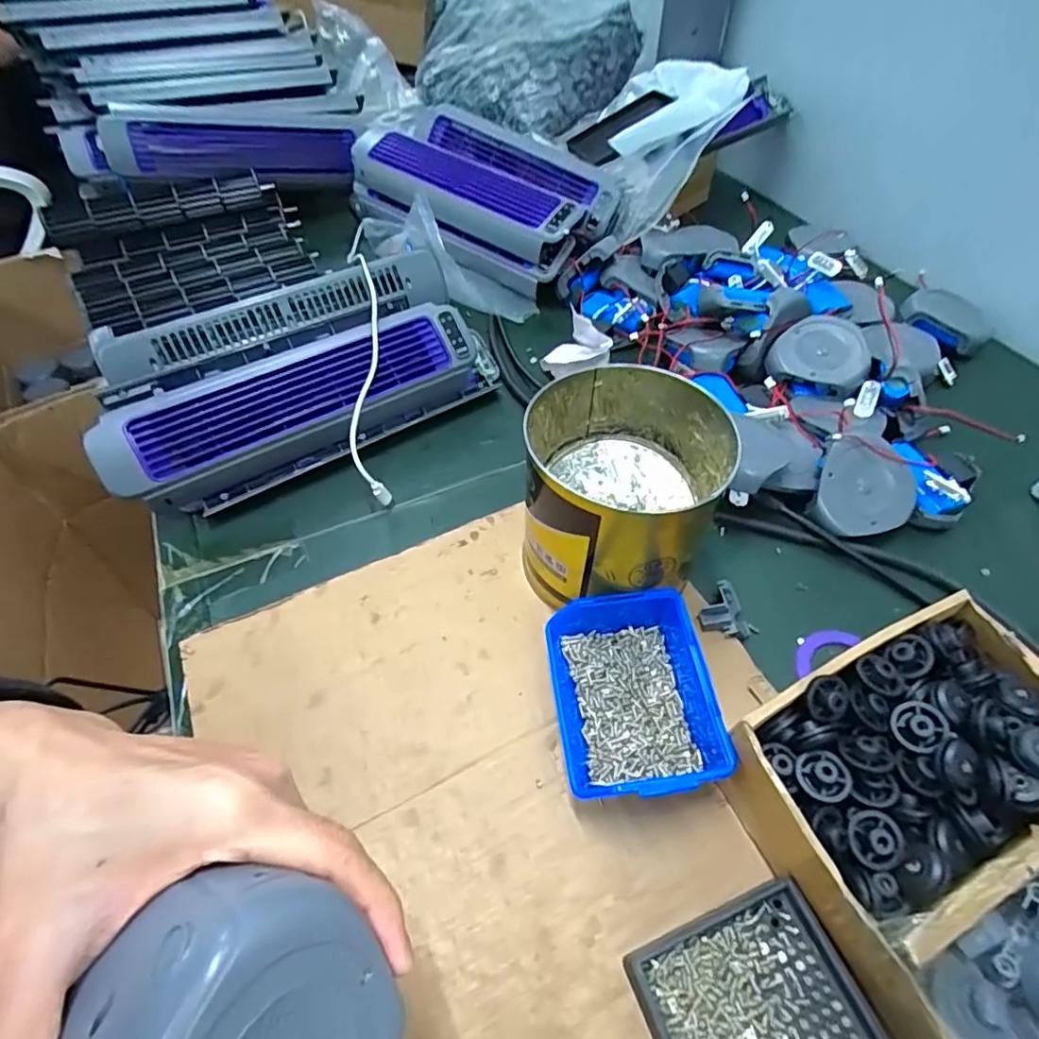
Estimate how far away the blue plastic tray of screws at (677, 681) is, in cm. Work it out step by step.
Edges: (622, 594), (656, 797)
Real span ≈ 12.0 cm
Span in pixels = √((656 − 622)² + (797 − 594)²) = 206 px
Focal length ≈ 580 px
Depth = focal length × real span / span in pixels = 580 × 12.0 / 206 = 33.8 cm
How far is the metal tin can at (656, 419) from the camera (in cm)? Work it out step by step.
Edges: (629, 363), (629, 591)
Real span ≈ 14.8 cm
Span in pixels = 591 − 363 = 228 px
Depth = focal length × real span / span in pixels = 580 × 14.8 / 228 = 37.6 cm
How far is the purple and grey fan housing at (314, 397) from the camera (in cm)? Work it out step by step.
Edges: (101, 485), (487, 350)
Real span ≈ 33.5 cm
Span in pixels = √((487 − 101)² + (485 − 350)²) = 409 px
Depth = focal length × real span / span in pixels = 580 × 33.5 / 409 = 47.5 cm
